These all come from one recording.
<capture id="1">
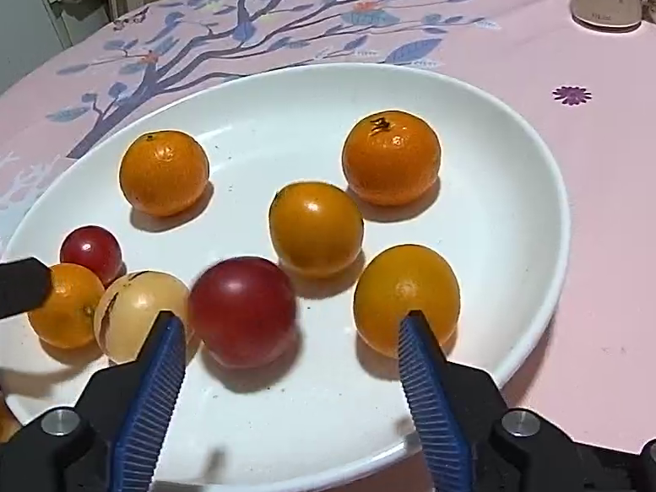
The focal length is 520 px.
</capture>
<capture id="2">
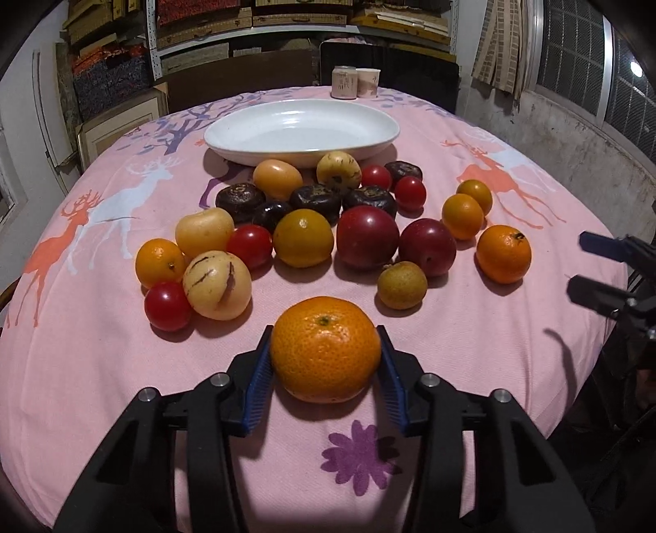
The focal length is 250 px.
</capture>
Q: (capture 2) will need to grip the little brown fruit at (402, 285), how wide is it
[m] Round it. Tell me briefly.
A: 0.03 m or so.
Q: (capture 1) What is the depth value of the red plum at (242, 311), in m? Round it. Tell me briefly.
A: I'd say 0.17 m.
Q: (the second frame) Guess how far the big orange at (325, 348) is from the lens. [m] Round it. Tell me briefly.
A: I'd estimate 0.09 m.
